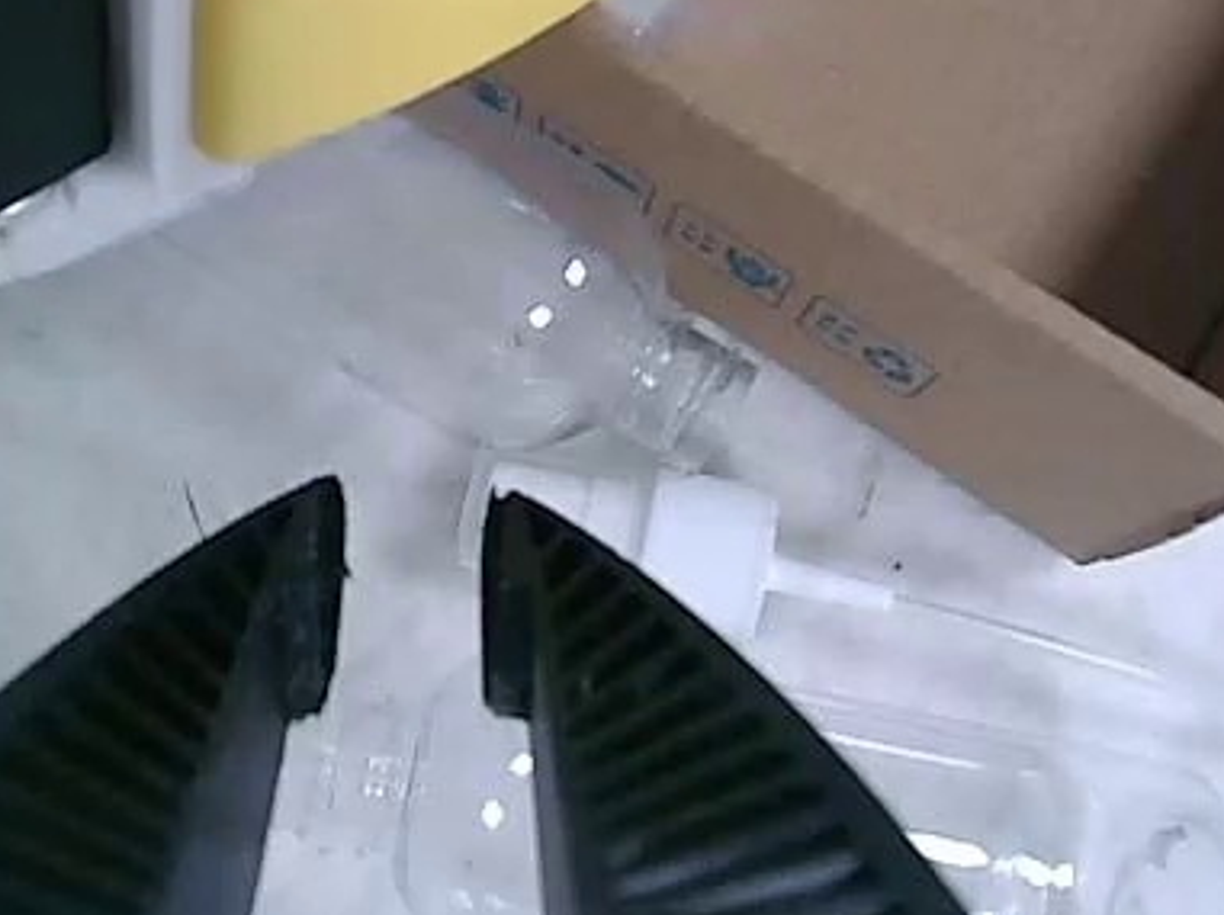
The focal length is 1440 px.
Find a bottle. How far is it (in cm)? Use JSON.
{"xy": [380, 245], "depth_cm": 23.1}
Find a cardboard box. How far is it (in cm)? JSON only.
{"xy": [1039, 133], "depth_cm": 23.4}
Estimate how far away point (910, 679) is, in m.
0.21
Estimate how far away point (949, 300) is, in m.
0.17
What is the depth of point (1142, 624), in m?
0.21
